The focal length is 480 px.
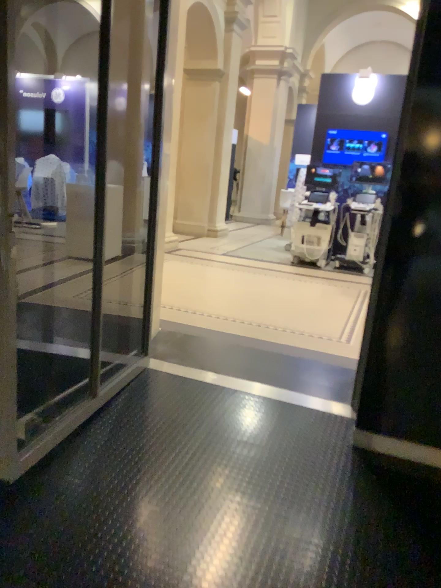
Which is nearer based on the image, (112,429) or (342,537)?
(342,537)

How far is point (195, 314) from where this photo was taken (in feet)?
14.6

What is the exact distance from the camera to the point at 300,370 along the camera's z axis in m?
3.38

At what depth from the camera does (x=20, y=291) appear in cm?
180

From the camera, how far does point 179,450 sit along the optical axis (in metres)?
2.36

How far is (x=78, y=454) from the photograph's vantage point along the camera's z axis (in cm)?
226

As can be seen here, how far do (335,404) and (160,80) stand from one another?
2.19 m

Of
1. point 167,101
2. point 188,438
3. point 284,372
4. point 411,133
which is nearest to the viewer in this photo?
point 411,133

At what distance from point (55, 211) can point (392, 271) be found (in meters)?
1.57

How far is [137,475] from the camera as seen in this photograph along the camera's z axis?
2156mm

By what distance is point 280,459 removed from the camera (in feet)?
7.72

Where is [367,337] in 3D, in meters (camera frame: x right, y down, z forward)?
(0.79, 0.27, 2.60)

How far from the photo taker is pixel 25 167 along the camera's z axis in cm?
178

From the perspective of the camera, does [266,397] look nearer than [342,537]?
No

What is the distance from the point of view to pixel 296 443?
2.49 metres

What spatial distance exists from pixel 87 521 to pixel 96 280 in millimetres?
1108

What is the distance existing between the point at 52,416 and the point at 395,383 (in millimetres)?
1688

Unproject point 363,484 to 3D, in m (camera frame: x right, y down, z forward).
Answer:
(0.65, 0.90, 2.21)

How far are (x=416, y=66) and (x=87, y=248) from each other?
1.73 metres

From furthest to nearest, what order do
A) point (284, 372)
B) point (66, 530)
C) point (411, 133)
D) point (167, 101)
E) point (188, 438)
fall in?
1. point (284, 372)
2. point (167, 101)
3. point (188, 438)
4. point (411, 133)
5. point (66, 530)

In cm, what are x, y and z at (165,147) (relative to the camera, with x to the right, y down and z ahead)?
(-35, -91, 315)

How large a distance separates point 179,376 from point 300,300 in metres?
2.12

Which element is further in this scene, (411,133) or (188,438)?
(188,438)
